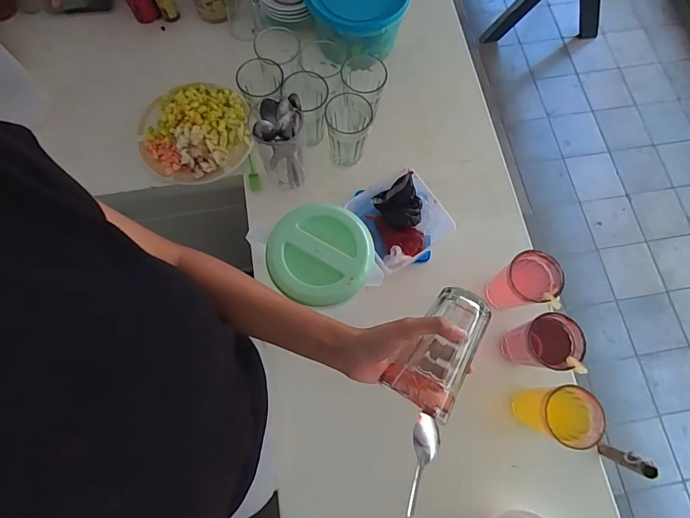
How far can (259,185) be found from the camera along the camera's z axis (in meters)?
0.714

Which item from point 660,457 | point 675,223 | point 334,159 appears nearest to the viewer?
point 334,159

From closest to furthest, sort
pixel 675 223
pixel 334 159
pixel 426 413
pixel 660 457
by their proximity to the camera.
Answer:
pixel 426 413 < pixel 334 159 < pixel 660 457 < pixel 675 223

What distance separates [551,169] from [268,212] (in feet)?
4.905

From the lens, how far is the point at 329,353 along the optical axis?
15.63 inches

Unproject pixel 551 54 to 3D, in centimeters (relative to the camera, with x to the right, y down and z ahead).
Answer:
(106.8, -106.1, 198.8)

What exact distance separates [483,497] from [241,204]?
726mm

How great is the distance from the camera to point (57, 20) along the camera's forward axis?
796 millimetres

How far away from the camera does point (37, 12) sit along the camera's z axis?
789mm

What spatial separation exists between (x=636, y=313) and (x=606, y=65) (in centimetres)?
124.4

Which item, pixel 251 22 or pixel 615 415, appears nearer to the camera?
pixel 251 22

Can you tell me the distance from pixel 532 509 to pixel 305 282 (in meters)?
0.475

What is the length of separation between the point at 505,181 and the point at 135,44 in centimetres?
81.7

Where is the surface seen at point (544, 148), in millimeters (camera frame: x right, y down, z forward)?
(905, -503, 1742)

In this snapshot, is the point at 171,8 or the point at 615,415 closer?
the point at 171,8

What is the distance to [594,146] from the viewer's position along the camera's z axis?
1729 mm

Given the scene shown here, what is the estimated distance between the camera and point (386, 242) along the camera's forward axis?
0.668 metres

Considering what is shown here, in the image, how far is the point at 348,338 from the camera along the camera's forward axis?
39.2cm

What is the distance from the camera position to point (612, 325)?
1491 mm

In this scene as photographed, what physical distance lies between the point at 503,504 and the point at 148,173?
2.627 feet

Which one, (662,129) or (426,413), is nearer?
(426,413)

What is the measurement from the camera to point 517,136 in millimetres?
1775

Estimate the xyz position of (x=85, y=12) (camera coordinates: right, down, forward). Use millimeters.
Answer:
(-540, -514, 799)
